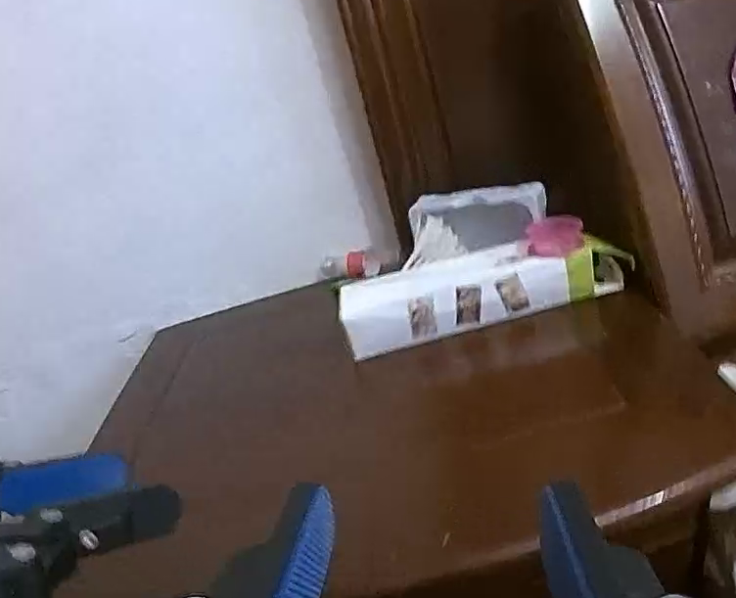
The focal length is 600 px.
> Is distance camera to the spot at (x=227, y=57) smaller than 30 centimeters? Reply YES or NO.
NO
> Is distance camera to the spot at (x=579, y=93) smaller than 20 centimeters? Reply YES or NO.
NO
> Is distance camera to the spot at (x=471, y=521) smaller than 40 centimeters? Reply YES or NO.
YES
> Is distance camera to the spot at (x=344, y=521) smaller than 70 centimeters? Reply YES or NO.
YES
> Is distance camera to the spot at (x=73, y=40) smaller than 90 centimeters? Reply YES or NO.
YES
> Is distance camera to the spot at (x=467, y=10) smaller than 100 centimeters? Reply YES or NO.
YES
